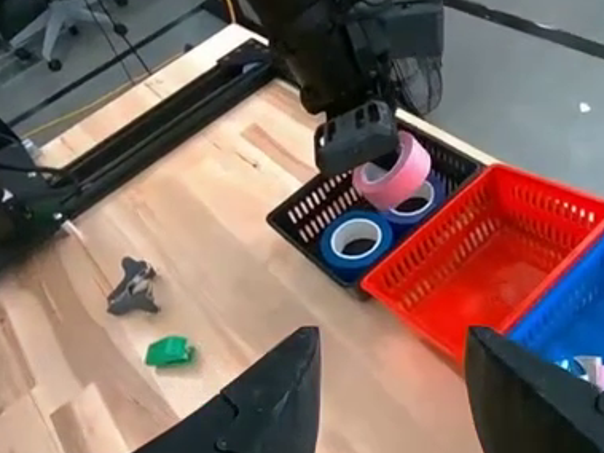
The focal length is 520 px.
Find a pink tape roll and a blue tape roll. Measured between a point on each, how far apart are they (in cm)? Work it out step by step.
Pink tape roll: at (384, 187), depth ≈ 41.8 cm
Blue tape roll: at (360, 225), depth ≈ 45.3 cm
Gap across the image ≈ 3.4 cm
Depth gap = 45.3 − 41.8 = 3.5 cm
Distance = √(gap across the image² + depth gap²) = √(3.4² + 3.5²) = 4.9 cm
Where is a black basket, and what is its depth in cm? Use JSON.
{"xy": [325, 198], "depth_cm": 47.1}
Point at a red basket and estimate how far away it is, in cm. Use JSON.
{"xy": [470, 271], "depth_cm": 42.3}
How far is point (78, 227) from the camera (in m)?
0.59
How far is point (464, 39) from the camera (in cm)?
208.1
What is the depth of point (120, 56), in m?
2.87
